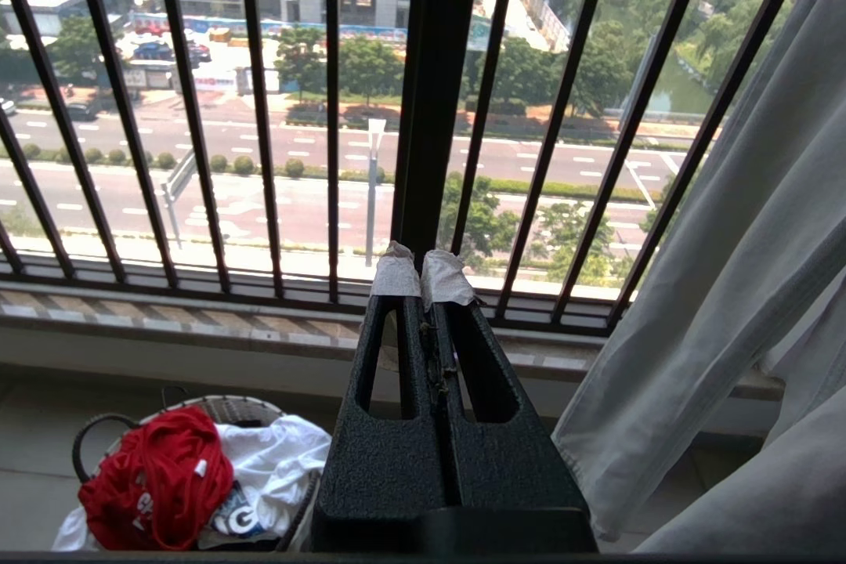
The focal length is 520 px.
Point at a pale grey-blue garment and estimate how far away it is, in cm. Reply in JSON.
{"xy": [775, 228], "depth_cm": 46.3}
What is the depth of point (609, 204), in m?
1.017
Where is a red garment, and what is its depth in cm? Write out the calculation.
Location: (151, 502)
Opposite edges: (120, 449), (205, 524)
Apparent size = sqrt((205 - 120)^2 + (524 - 449)^2) = 113 px
Real size: about 18.3 cm
Depth = focal length * real size / apparent size = 520 * 18.3 / 113 = 84.2 cm
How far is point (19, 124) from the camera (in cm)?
102.5
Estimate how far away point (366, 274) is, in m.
1.214
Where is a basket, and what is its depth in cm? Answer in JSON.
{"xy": [232, 410], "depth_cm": 101.8}
